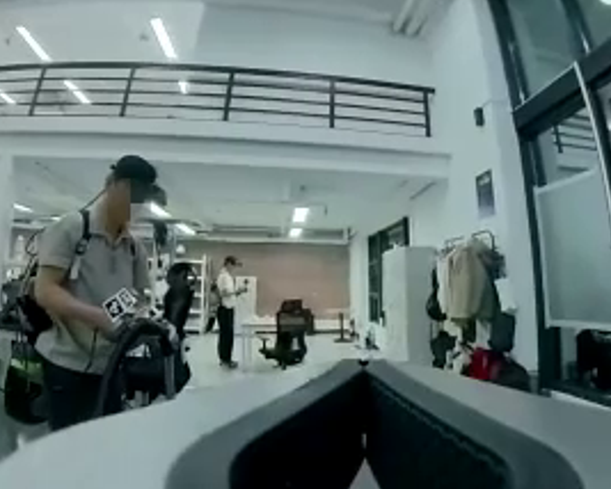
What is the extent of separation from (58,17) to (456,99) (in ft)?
21.16

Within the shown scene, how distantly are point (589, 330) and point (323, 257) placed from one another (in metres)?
5.09

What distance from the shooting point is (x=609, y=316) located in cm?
201.1

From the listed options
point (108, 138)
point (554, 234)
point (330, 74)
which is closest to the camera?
point (554, 234)

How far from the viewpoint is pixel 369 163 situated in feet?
12.71

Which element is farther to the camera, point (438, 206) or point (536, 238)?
point (438, 206)

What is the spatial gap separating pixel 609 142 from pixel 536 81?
1.26 m

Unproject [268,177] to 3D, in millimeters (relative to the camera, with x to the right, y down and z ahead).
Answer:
(-463, -825, 4215)

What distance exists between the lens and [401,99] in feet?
13.89

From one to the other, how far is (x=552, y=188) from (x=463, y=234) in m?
1.22

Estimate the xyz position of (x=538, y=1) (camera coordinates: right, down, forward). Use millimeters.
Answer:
(2346, -2472, 2480)

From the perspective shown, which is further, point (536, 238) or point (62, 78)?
point (62, 78)

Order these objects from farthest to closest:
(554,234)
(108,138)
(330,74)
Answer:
(330,74) > (108,138) > (554,234)

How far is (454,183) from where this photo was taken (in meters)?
3.85

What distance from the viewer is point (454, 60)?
360.5 cm

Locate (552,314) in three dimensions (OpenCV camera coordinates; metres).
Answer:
(2.210, 0.709, 2.665)

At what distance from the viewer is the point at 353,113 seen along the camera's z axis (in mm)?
4189

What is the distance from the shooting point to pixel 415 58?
4.37 m

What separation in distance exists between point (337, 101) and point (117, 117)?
2677 mm

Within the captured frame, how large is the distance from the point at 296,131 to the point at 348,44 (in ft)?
5.86

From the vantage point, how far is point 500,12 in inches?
120.24

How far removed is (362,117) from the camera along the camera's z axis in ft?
13.71

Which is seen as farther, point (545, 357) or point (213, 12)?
point (213, 12)
